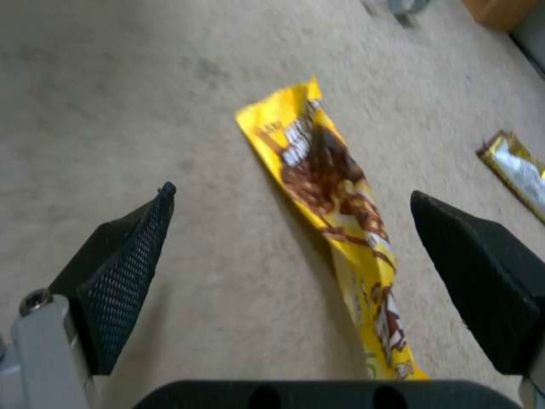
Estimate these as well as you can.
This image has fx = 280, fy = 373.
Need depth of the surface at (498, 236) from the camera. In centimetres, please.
8.8 centimetres
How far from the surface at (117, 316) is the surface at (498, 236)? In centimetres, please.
12.0 centimetres
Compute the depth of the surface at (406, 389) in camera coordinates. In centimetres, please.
5.0 centimetres
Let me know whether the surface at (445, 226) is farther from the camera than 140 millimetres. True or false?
False
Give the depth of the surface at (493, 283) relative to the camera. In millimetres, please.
78 millimetres
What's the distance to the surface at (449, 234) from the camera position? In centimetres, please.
9.8 centimetres
